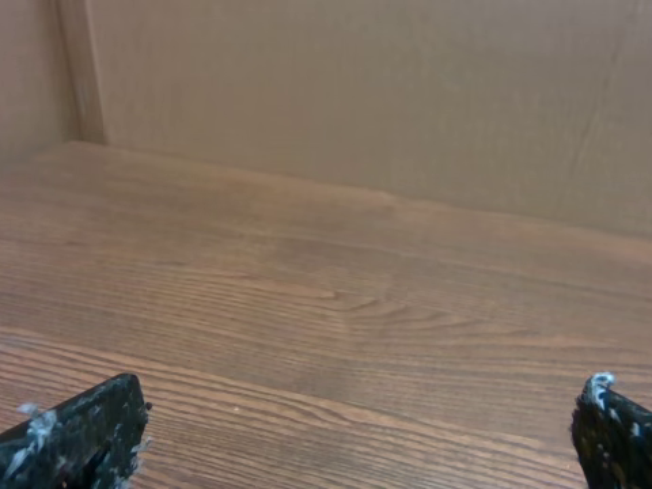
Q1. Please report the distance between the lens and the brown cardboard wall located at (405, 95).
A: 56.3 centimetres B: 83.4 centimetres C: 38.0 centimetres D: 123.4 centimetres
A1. A

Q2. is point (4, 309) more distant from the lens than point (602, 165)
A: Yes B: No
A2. B

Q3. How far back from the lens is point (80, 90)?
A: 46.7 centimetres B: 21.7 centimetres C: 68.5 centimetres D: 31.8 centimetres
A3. C

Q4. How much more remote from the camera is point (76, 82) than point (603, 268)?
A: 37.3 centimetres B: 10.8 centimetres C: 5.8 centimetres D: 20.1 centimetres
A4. D

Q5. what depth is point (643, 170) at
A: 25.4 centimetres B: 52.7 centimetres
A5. B

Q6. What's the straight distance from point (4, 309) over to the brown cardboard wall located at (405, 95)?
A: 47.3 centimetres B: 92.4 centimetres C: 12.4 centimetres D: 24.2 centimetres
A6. A

